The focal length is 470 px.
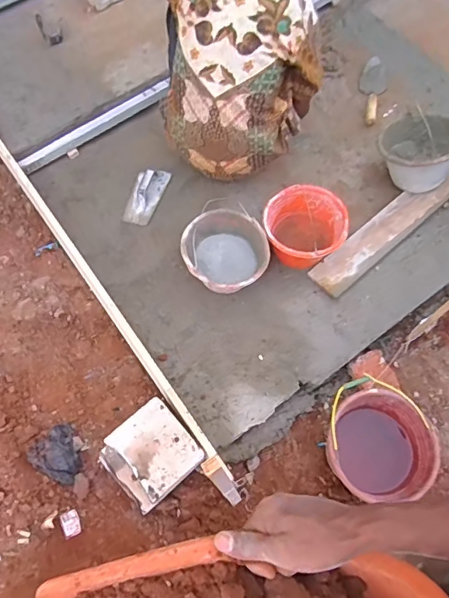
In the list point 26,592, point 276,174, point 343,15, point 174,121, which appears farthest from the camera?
point 343,15

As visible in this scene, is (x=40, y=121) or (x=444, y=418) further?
(x=40, y=121)

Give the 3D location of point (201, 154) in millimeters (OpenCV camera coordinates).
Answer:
(-71, -448, 1455)

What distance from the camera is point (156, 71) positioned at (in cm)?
173.5

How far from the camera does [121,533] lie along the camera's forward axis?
1.272m

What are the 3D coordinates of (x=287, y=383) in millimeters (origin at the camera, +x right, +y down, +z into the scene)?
(182, 242, 1354)

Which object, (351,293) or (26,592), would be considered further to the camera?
(351,293)

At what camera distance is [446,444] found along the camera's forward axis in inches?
56.47

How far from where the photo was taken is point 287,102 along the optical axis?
1.387 metres

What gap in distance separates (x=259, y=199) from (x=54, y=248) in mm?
710

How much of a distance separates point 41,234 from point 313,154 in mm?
1000

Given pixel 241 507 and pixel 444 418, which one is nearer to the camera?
pixel 241 507

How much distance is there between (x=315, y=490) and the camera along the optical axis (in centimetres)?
136.5

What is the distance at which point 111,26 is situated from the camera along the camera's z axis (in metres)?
1.957

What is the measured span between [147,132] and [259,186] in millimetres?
466

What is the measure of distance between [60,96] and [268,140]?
83.2cm

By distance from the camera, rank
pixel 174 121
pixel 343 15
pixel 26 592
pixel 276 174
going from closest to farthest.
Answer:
1. pixel 26 592
2. pixel 174 121
3. pixel 276 174
4. pixel 343 15

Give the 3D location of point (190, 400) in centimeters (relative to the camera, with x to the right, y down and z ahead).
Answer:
(-9.5, 28.6, 132.7)

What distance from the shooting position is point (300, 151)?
1.689 m

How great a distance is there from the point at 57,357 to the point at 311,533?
3.938ft

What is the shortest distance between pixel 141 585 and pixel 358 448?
40.57 inches

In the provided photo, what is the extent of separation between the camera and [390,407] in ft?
4.278

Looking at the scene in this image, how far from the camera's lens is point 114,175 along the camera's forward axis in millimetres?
1658
